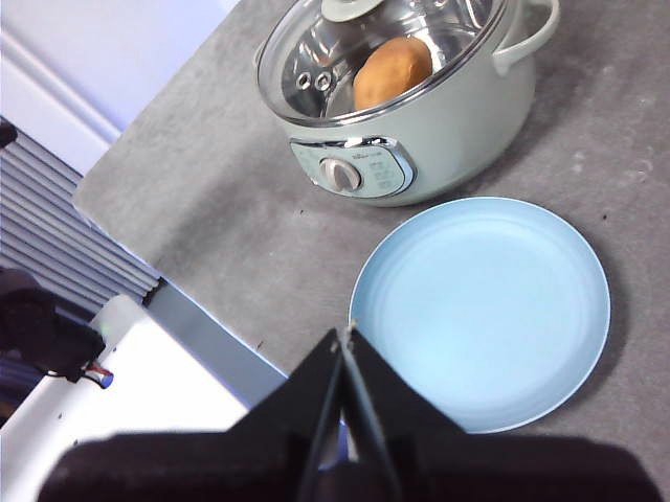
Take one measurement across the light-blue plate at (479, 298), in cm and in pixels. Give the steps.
Real span ≈ 19.5 cm
Opposite edges: (407, 221), (575, 389)
Span in the image = √((575 - 407)² + (389 - 221)²) = 238 px
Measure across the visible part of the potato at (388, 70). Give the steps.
Real span ≈ 7.7 cm
Opposite edges: (353, 89), (427, 49)
Span in the image = √((427 - 353)² + (89 - 49)²) = 84 px
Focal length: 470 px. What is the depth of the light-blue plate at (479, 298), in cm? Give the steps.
Depth = focal length · real span / span in the image = 470 · 19.5 / 238 = 38.5 cm
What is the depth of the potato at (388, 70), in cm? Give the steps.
Depth = focal length · real span / span in the image = 470 · 7.7 / 84 = 43.1 cm
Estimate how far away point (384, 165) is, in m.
0.396
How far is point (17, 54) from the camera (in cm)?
122.1
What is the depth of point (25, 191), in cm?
135.2
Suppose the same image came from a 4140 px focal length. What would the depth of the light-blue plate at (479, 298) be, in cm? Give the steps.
Depth = focal length · real span / span in the image = 4140 · 19.5 / 238 = 339.2 cm
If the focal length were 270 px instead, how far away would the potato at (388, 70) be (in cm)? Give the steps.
Depth = focal length · real span / span in the image = 270 · 7.7 / 84 = 24.8 cm
